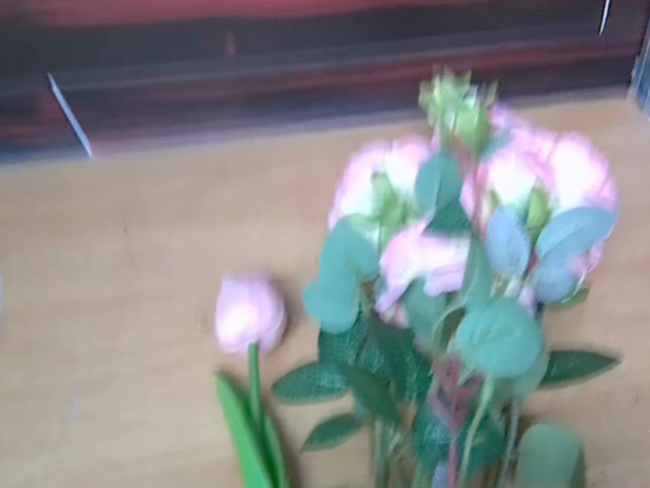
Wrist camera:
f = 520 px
Operator: How far from the camera would you say the surface at [210, 177] is?
a. 43.7 cm b. 89.2 cm
Robot: a
Operator: Along the viewing direction, how far away is the pink flowers located at [468, 215]?
a. 12.9 cm b. 43.1 cm c. 23.6 cm
Robot: c
Operator: So how far away from us is the surface at [499, 293] in this picture?
a. 10.7 cm b. 22.5 cm
Robot: b
Operator: So how far away from us is the surface at [291, 293] in this picture?
a. 18.3 cm b. 33.4 cm c. 112.0 cm d. 61.2 cm
Robot: b
